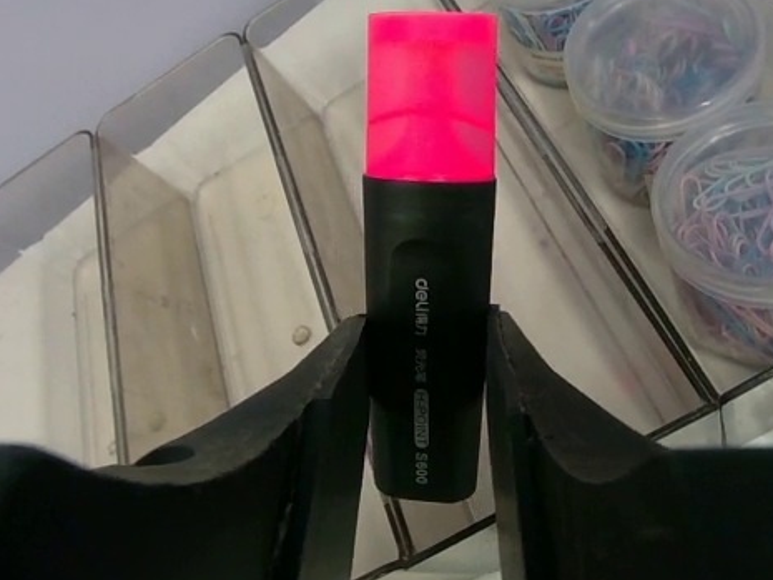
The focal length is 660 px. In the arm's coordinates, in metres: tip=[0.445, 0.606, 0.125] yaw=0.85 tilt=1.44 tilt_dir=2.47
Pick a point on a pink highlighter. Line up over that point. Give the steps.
Pink highlighter: at (433, 60)
Where the gripper would land: (429, 329)
Error right in the image: about 0.020 m
Error up in the image: about 0.028 m
Image right, in the arm's axes = (cos(yaw), sin(yaw)) = (cos(0.85), sin(0.85)) = (0.660, 0.751)
Image up, in the arm's axes = (-sin(yaw), cos(yaw)) = (-0.751, 0.660)
Move = error right * image right + error up * image up = 0.020 * (0.660, 0.751) + 0.028 * (-0.751, 0.660) = (-0.008, 0.034) m
Goal = tip + move = (0.445, 0.606) + (-0.008, 0.034) = (0.437, 0.640) m
Distance to move = sqrt((-0.008)^2 + 0.034^2) = 0.035 m
Lined up before moving (within 0.02 m)? 0.035 >= 0.02, so no
